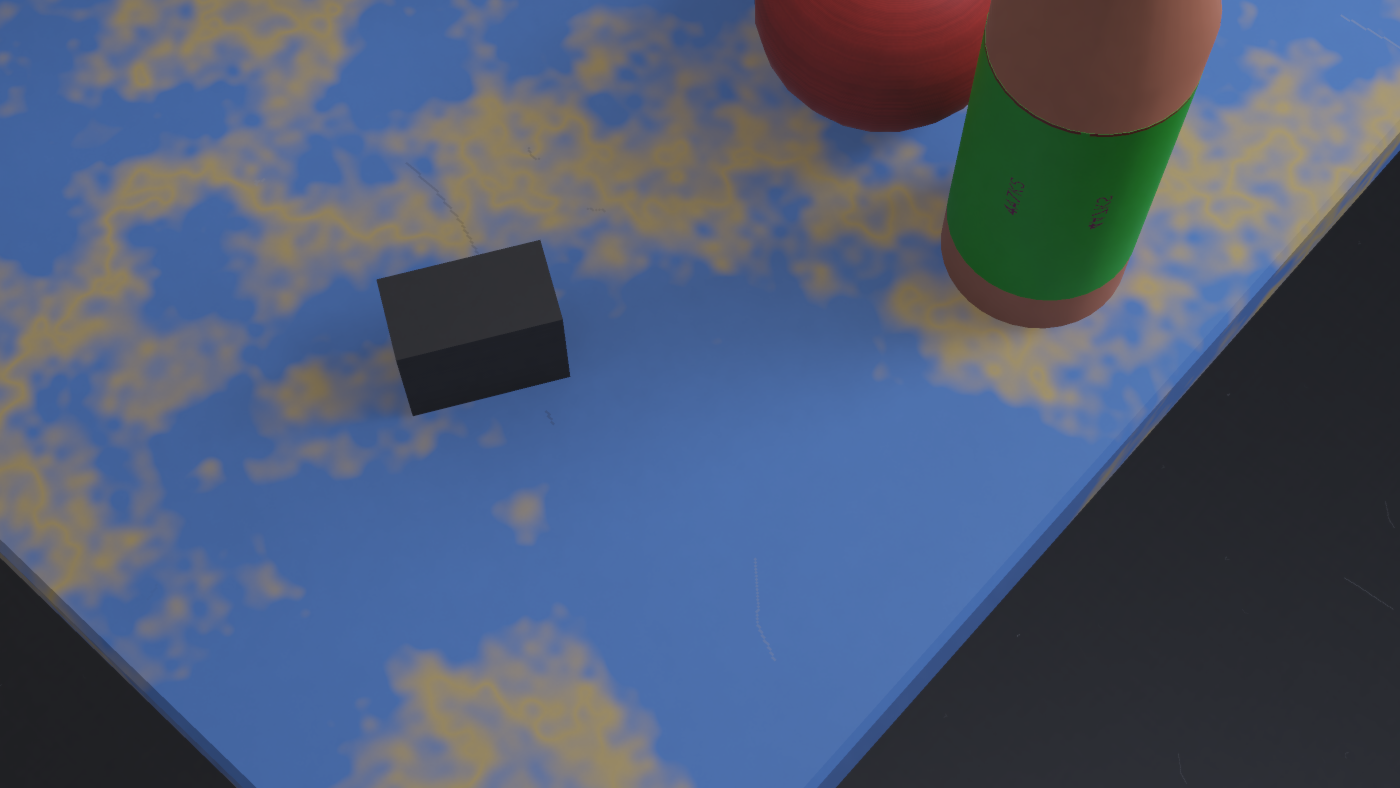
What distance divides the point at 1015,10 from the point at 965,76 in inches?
3.15

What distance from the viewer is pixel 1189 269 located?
0.519 m

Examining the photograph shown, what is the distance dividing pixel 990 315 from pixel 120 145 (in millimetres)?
228

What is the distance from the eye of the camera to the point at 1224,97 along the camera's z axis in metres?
0.540

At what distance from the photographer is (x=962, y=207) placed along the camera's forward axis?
0.489 metres

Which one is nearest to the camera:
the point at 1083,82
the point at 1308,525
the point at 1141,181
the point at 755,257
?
the point at 1083,82

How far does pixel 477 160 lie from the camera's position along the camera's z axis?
1.746 ft

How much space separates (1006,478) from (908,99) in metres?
0.094

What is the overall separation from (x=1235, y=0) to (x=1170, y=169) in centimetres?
5.8

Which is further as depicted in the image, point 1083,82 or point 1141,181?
point 1141,181

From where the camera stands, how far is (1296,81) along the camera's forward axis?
1.780 feet

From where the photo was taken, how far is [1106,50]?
41.0 cm

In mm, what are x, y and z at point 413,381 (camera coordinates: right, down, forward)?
(-67, -3, 485)

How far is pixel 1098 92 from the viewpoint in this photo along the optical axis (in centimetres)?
41.7

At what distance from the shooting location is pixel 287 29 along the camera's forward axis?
0.549 meters

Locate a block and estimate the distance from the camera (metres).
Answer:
(475,327), 0.477 metres

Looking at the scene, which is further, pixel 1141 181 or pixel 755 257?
pixel 755 257

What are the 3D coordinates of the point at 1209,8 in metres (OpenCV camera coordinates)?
(0.102, -0.078, 0.414)
